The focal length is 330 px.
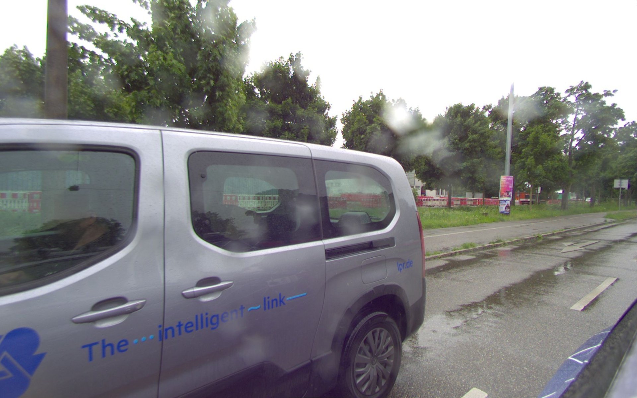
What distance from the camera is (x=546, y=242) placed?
11.2 meters

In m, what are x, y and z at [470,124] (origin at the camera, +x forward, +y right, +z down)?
(30.18, 14.34, -6.26)

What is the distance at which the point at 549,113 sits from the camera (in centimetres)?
3140

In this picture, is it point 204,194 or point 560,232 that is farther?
point 560,232

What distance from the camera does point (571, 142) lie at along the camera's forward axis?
101 ft

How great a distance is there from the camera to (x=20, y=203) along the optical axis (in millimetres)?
1126

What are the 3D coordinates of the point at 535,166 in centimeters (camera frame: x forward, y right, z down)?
(2703, 1815, -226)

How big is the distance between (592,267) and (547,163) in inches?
868

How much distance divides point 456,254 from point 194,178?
27.9 feet

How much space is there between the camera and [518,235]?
12.3 metres

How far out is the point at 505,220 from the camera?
2005 centimetres

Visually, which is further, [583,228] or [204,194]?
[583,228]

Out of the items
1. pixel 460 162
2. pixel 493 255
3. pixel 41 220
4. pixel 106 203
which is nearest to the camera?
pixel 41 220

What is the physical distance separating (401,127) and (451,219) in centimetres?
634

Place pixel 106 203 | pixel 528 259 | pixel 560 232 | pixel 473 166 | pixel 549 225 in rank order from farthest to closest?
pixel 473 166
pixel 549 225
pixel 560 232
pixel 528 259
pixel 106 203

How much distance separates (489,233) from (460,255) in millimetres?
5172

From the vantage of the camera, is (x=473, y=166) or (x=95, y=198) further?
(x=473, y=166)

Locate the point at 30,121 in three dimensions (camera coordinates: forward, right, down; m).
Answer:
(1.26, -1.08, -0.27)

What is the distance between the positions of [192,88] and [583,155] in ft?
144

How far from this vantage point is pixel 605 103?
29.3 m

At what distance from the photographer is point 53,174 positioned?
129 cm

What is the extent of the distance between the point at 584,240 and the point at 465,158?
64.5 ft

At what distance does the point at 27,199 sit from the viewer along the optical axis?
3.90 ft
